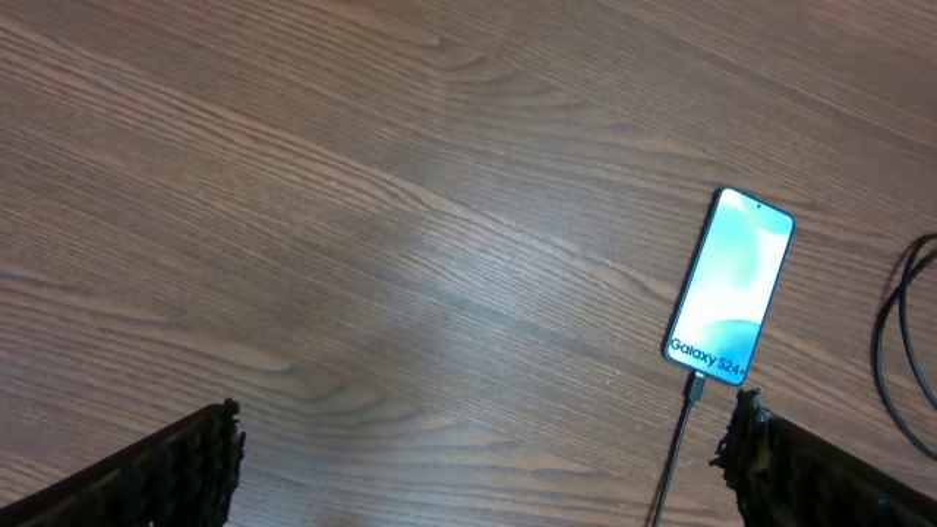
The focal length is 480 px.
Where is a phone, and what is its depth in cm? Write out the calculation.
Pixel: (723, 305)
Endpoints: (701, 371), (759, 201)
Span in the image = √((759 − 701)² + (371 − 201)²) = 180 px
True span ≈ 15.5 cm
Distance from the camera = focal length × true span ÷ span in the image = 480 × 15.5 ÷ 180 = 41.3 cm
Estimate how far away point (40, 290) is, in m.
0.33
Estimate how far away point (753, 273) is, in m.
0.40
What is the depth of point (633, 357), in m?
0.39
